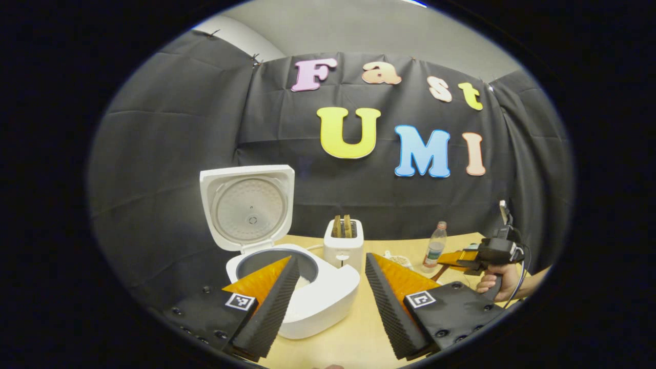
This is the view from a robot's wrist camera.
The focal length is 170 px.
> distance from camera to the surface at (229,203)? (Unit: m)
Estimated at 0.356 metres.
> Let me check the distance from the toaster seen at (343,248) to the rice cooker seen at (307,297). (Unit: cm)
It's about 27.0 centimetres.
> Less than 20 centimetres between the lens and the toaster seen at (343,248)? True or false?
false
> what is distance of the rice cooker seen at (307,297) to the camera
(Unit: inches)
Maybe 9.6 inches.
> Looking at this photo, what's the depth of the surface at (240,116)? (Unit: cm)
Close to 90.1 centimetres.
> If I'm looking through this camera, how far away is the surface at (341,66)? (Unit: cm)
The depth is 81.3 centimetres.
